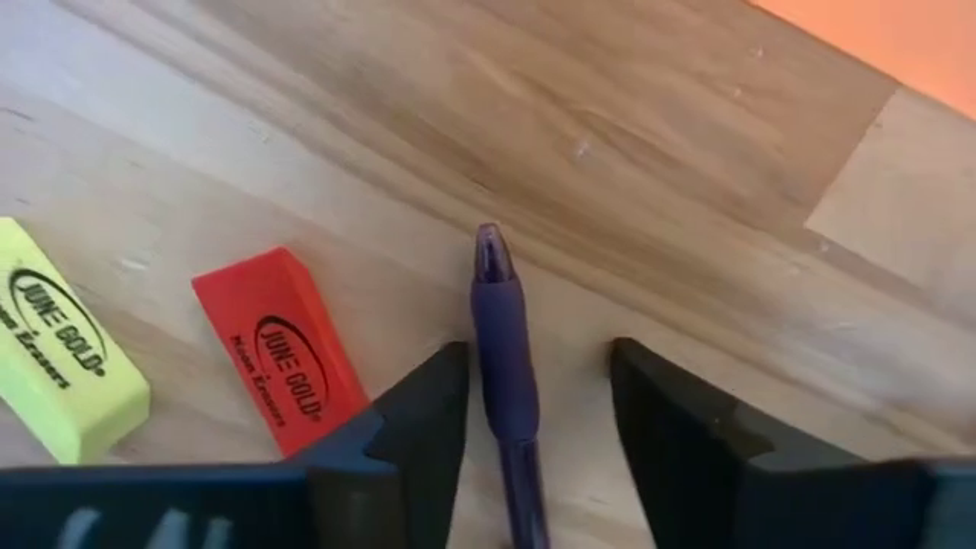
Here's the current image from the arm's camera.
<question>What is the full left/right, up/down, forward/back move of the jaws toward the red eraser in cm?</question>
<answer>5.1 centimetres left; 1.0 centimetres up; 1.4 centimetres back</answer>
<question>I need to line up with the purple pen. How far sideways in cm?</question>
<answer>0.9 centimetres left</answer>
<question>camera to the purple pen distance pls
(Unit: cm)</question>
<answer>~9.4 centimetres</answer>
